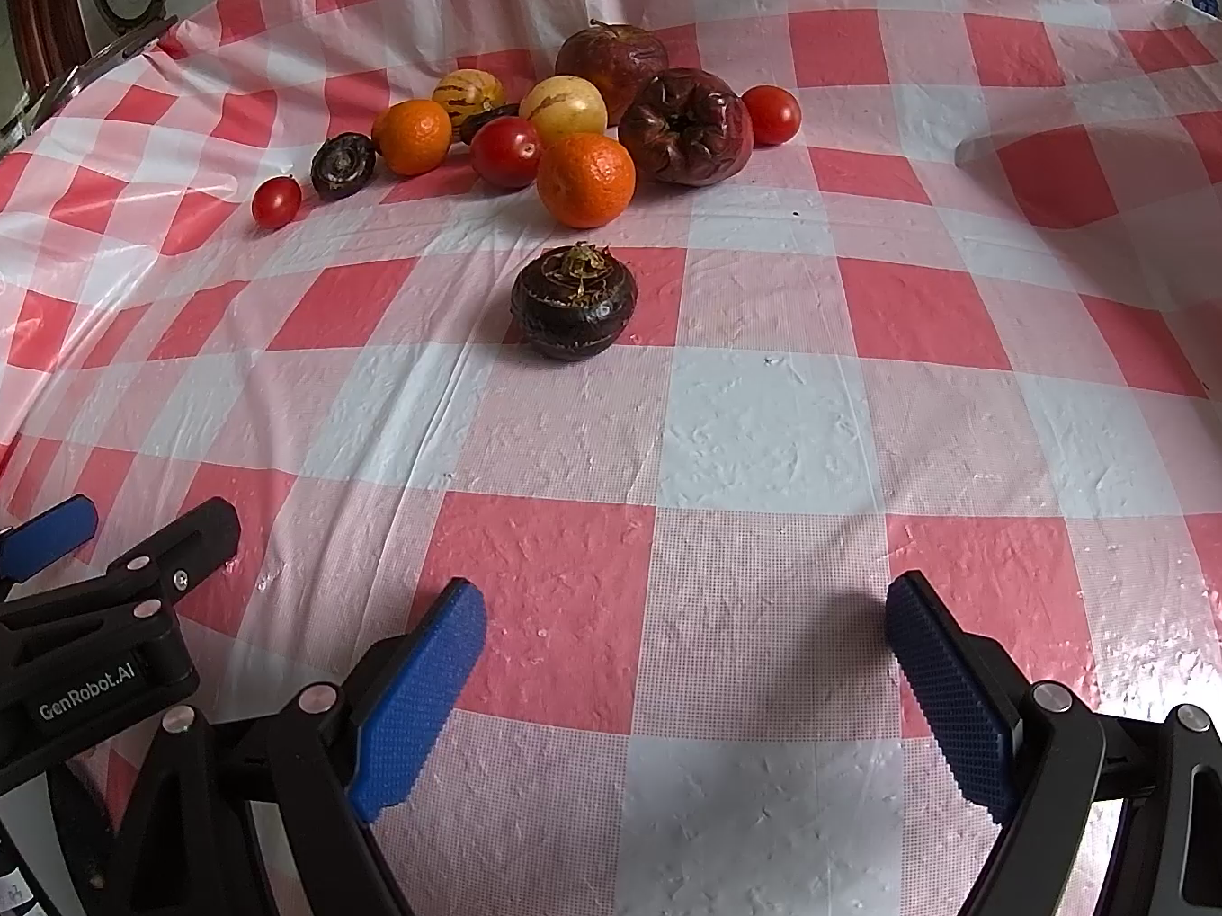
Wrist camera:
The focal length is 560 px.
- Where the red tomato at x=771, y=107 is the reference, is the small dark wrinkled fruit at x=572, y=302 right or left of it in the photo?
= left
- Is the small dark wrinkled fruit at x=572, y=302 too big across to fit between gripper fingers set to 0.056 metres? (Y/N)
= N
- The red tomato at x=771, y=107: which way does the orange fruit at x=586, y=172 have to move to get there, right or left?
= right
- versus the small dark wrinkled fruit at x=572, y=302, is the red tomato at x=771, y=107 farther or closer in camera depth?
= farther
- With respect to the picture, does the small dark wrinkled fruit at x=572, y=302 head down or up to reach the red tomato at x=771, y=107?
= up
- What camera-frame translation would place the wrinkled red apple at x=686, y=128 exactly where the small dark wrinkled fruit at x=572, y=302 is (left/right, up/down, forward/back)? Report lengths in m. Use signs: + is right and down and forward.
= [-0.033, 0.084, -0.041]
